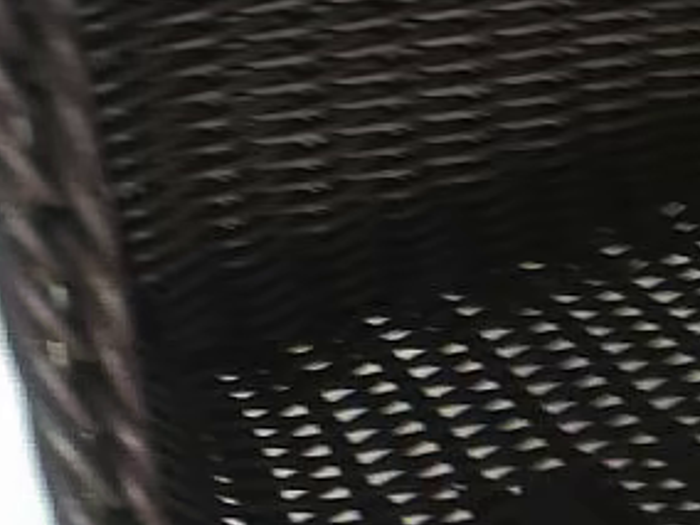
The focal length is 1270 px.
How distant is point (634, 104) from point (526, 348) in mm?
65

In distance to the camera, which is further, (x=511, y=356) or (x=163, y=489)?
(x=511, y=356)

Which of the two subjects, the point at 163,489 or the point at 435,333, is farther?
the point at 435,333

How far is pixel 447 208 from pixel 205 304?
6.2 cm

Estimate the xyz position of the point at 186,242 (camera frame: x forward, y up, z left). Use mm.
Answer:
(275, 4, 36)

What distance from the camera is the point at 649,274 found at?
1.102 feet

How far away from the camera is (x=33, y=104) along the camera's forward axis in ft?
0.539

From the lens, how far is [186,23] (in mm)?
256

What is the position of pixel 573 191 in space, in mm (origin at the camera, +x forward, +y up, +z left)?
(322, 18, -54)

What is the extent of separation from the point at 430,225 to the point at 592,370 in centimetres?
5.2

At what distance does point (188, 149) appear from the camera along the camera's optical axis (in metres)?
0.266

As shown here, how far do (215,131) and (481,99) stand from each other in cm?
6.6

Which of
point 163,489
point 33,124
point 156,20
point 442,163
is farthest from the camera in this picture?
point 442,163

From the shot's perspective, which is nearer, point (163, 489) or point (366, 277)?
point (163, 489)

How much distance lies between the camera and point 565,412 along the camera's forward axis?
299 millimetres

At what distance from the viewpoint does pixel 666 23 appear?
1.034ft

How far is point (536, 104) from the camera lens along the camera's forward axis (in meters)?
0.306

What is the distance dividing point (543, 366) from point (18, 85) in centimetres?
17.9

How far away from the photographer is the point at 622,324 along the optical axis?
32.2cm

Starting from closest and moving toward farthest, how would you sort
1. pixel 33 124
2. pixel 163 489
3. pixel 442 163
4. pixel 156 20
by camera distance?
pixel 33 124, pixel 163 489, pixel 156 20, pixel 442 163

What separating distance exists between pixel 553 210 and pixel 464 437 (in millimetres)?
64

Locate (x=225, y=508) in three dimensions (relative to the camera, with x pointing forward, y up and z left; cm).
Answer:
(26.8, -5.2, 2.6)

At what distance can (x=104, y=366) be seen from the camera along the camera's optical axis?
0.608ft
